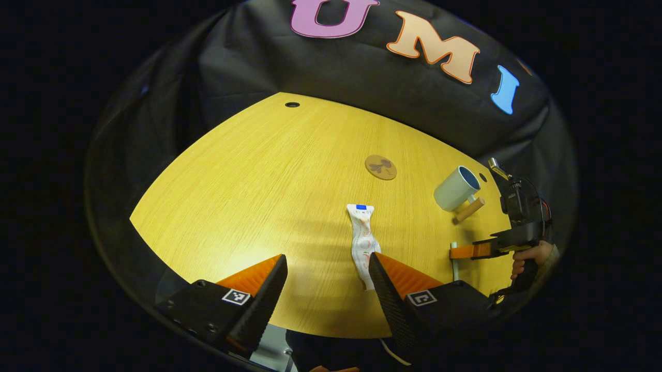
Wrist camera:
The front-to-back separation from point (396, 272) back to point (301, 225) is 13.5cm.
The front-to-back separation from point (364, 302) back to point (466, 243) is 9.3cm.
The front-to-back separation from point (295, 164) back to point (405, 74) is 9.6cm.
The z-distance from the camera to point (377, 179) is 34.1cm.
